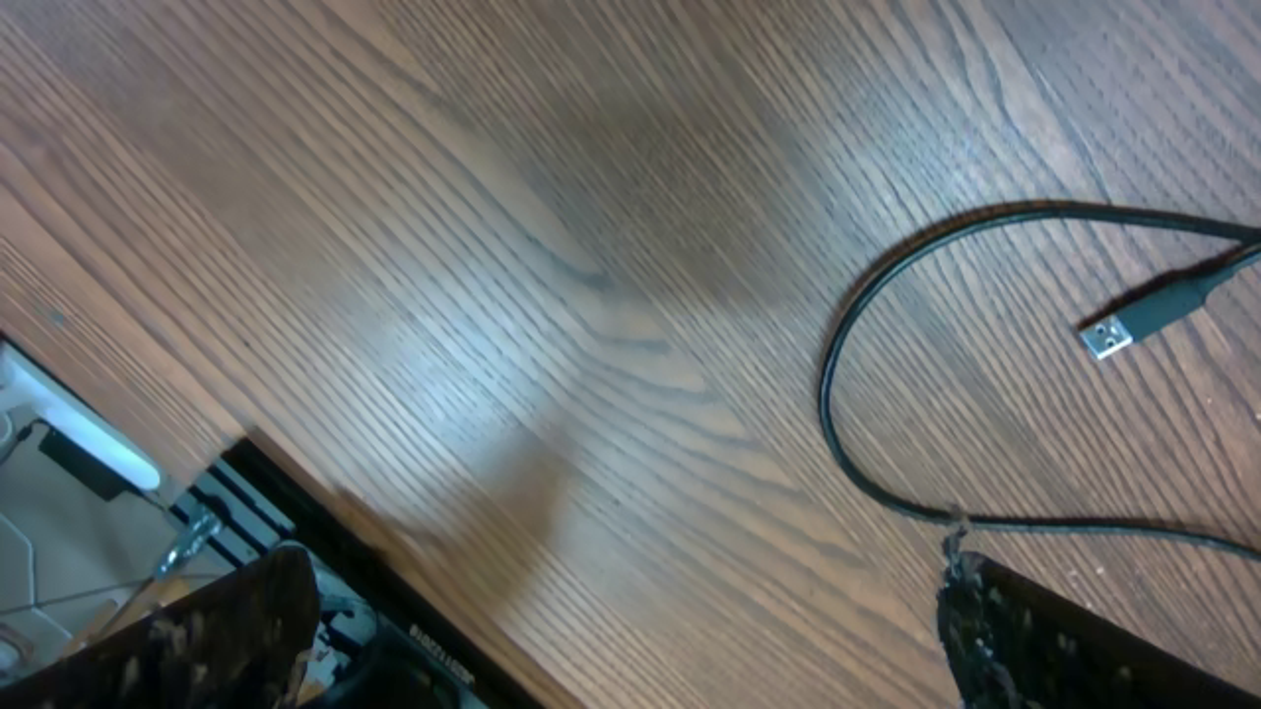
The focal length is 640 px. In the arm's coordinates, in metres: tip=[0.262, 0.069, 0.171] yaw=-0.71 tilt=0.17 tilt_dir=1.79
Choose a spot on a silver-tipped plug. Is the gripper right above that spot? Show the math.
Silver-tipped plug: at (1114, 337)
Spot straight below the gripper: (690, 288)
Offset right in the picture: about 0.159 m
Offset up in the picture: about -0.008 m
Picture right, in the arm's axes = (cos(yaw), sin(yaw)) = (cos(-0.71), sin(-0.71)) = (0.758, -0.652)
Picture up, in the arm's axes = (-sin(yaw), cos(yaw)) = (0.652, 0.758)
Move = offset right * picture right + offset up * picture up = 0.159 * (0.758, -0.652) + (-0.008) * (0.652, 0.758) = (0.115, -0.110) m
Goal = tip + move = (0.262, 0.069) + (0.115, -0.110) = (0.377, -0.041) m
Length of the move = sqrt(0.115^2 + (-0.110)^2) = 0.159 m
Lined up (within 0.02 m)? 0.159 >= 0.02, so no
